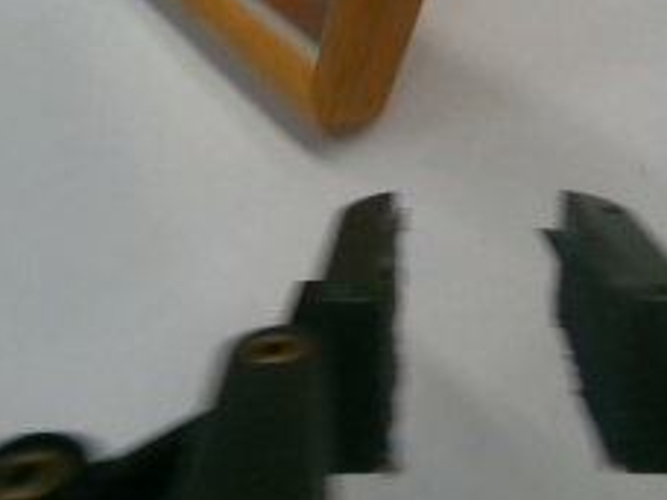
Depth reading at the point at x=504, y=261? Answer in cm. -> About 16.0 centimetres.
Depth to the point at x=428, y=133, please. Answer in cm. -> It's roughly 18.7 centimetres from the lens.
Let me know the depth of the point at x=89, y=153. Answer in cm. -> Looks like 19.5 centimetres.
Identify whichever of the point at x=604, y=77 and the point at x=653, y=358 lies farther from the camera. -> The point at x=604, y=77 is deeper.
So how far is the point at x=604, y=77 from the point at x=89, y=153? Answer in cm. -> They're about 16.0 centimetres apart.
